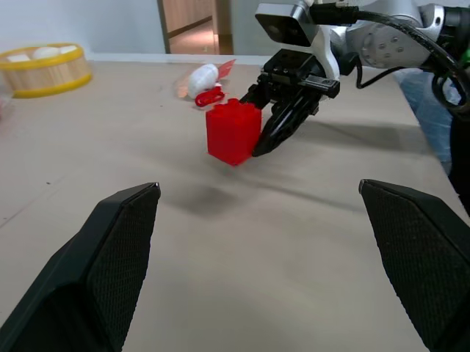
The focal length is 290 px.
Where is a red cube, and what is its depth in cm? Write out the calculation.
Location: (232, 122)
Edge pixels: (233, 99), (233, 165)
Size in pixels = 165 - 99 = 66 px
True size ≈ 5.2 cm
Distance from the camera = focal length * true size / size in pixels = 290 * 5.2 / 66 = 22.8 cm
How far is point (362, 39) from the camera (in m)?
0.277
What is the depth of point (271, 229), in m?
0.232
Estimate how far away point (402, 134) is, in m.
0.354
